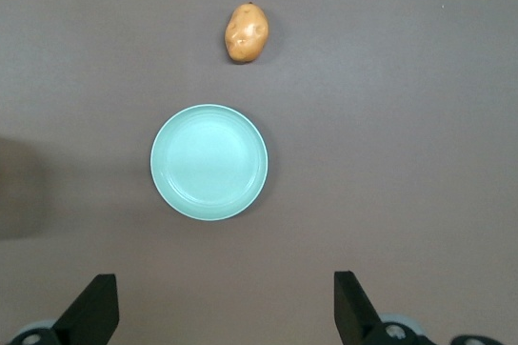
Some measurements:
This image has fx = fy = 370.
Quick check: how far is the pale green plate @ (209, 161) from the potato @ (247, 32)? [centimeters] 22.3 centimetres.
From the camera, how far is the pale green plate @ (209, 161)? [centimeters] 63.6 centimetres.
Tell me if the potato @ (247, 32) would slide into a 16 centimetres opening without touching the sides. (yes/no) Yes.
